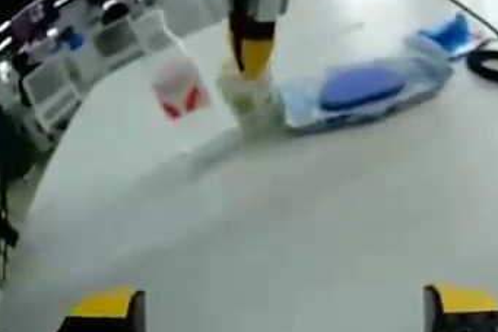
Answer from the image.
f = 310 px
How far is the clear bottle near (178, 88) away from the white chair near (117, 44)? roughly 264 centimeters
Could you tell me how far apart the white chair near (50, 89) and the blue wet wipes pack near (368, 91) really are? roughly 289 centimeters
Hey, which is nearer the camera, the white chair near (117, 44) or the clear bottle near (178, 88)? the clear bottle
